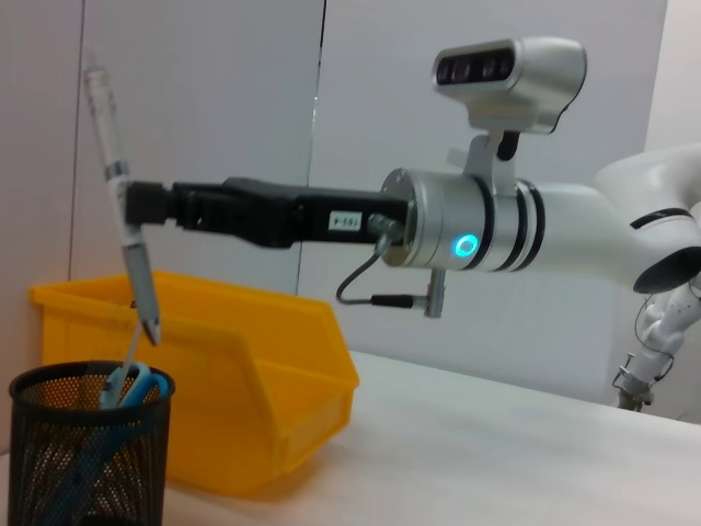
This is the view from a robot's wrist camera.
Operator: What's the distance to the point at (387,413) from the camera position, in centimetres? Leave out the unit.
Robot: 65.7
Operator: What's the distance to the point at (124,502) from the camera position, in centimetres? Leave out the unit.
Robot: 34.2
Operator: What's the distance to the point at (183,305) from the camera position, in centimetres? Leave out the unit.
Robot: 59.6
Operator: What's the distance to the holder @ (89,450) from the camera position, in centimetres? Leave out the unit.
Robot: 32.6
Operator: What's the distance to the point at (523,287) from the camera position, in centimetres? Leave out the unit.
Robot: 80.5
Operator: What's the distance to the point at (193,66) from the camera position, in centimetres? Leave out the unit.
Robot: 62.6
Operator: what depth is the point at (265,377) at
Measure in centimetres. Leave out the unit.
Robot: 56.9
